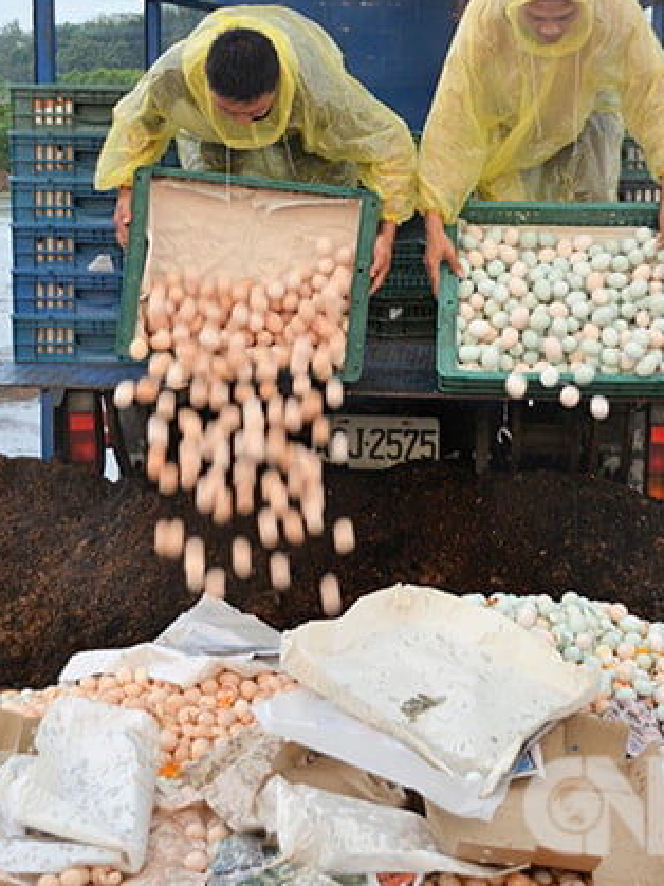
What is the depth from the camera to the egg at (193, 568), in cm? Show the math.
Edge pixels: (194, 536), (194, 594)
Actual size across the view: about 19.1 cm
Size in the image = 594 - 536 = 58 px
Focal length: about 1530 px
Depth = focal length * actual size / size in the image = 1530 * 19.1 / 58 = 503.8 cm
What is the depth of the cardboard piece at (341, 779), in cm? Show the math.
Edge pixels: (276, 757), (407, 805)
Actual size across the view: about 32.8 cm
Size in the image = sqrt((407 - 276)^2 + (805 - 757)^2) = 140 px
Depth = focal length * actual size / size in the image = 1530 * 32.8 / 140 = 358.5 cm
